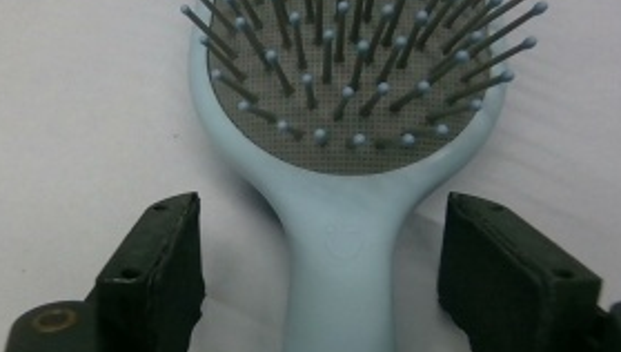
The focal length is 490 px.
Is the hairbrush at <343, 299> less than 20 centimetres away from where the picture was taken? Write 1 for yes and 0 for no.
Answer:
1
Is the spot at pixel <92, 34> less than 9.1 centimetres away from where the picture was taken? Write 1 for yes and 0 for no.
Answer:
0
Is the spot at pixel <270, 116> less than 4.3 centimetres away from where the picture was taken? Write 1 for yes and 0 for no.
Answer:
0
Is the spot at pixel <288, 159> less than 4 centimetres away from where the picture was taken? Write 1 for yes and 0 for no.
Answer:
0
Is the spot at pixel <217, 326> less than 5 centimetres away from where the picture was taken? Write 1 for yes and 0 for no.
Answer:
0
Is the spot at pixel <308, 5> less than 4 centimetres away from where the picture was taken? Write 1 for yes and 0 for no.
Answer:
0
